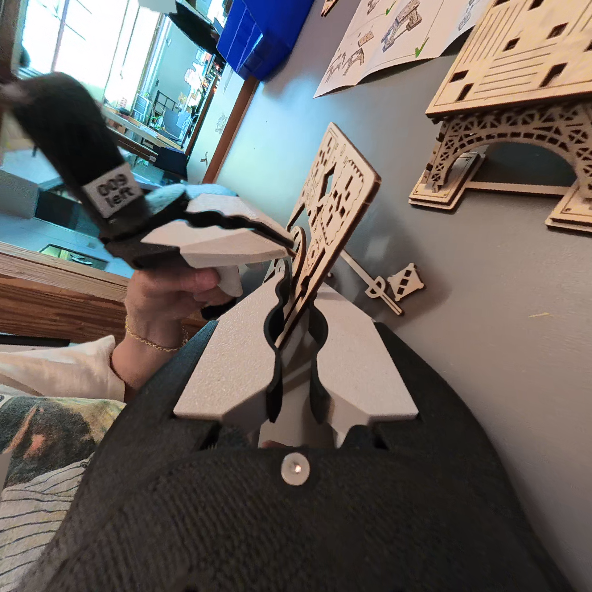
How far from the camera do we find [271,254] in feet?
0.455

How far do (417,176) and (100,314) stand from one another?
0.872 m

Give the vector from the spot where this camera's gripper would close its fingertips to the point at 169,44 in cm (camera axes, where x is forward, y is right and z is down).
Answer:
(416.4, -220.5, -436.1)

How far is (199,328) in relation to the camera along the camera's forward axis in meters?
0.832

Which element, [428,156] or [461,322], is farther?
[428,156]

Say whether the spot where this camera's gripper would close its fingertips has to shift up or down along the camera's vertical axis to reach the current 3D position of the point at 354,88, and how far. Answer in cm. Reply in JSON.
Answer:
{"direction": "up", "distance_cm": 16.9}

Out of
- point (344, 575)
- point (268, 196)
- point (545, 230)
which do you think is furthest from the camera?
point (268, 196)

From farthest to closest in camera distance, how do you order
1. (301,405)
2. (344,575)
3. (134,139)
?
(134,139), (301,405), (344,575)

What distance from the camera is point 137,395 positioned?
0.224 feet

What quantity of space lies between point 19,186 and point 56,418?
18.846 ft

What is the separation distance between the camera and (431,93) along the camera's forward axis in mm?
145

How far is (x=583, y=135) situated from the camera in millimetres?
66

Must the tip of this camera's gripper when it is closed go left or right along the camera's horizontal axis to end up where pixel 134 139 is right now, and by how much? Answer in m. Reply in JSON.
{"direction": "left", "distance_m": 3.175}

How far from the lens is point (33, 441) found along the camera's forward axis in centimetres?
19.4

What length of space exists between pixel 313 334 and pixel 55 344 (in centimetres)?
83.3

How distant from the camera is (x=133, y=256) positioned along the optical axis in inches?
6.10

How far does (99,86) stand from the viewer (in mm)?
4481

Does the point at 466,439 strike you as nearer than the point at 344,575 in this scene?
No

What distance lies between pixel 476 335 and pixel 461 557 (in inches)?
2.83

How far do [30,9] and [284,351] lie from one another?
6326mm

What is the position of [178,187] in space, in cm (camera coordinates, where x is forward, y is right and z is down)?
(20.9, -9.9, -9.1)

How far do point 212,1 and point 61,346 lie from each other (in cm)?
607.8

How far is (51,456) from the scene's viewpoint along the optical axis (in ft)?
0.629

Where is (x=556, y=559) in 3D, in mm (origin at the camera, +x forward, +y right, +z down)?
(63, 66, 67)

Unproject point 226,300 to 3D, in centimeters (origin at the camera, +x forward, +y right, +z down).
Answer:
(23.2, -6.5, 0.4)

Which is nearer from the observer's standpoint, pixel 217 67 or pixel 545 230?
pixel 545 230

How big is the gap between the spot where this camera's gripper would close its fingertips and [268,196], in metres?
0.194
